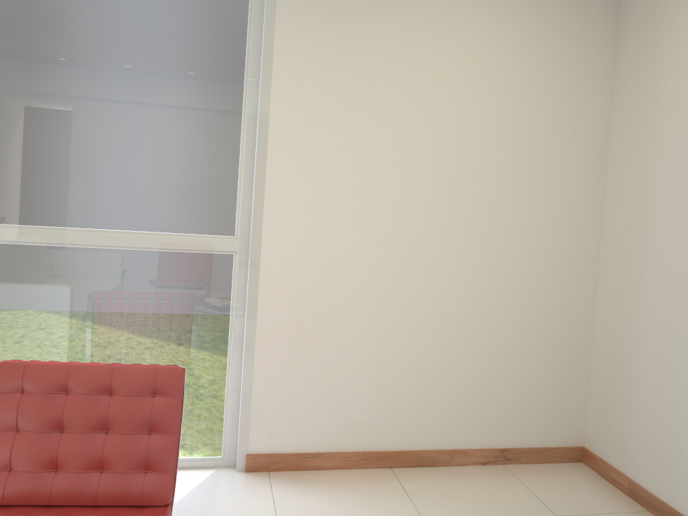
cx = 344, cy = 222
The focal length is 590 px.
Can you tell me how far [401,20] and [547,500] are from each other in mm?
2708

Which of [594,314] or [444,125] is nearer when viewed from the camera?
[444,125]

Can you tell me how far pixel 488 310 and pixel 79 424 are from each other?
225 cm

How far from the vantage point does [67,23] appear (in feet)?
9.89

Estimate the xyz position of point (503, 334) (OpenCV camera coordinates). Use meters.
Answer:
(0.95, 0.66, 3.53)

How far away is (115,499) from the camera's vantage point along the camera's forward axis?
2.18 metres

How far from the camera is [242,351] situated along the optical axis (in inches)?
129

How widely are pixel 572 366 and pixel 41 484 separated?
2.90 m

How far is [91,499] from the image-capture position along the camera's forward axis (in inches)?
85.5

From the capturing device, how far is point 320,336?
3298 millimetres

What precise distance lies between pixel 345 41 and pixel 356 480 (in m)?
2.39

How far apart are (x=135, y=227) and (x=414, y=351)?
5.54 feet

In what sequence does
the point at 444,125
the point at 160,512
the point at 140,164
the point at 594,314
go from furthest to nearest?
the point at 594,314 → the point at 444,125 → the point at 140,164 → the point at 160,512

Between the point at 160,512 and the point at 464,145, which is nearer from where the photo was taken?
the point at 160,512

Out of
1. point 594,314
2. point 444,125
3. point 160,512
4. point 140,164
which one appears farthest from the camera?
point 594,314

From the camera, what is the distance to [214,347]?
3.25m

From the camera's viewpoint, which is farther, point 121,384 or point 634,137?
point 634,137

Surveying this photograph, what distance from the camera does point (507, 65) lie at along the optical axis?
3452 mm

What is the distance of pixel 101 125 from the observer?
10.1ft

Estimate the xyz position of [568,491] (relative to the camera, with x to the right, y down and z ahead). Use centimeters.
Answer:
(123, 148, 327)

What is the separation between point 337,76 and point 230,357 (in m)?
1.65

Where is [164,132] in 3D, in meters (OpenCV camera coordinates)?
(-0.94, -0.48, 3.14)

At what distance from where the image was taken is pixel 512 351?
11.6ft
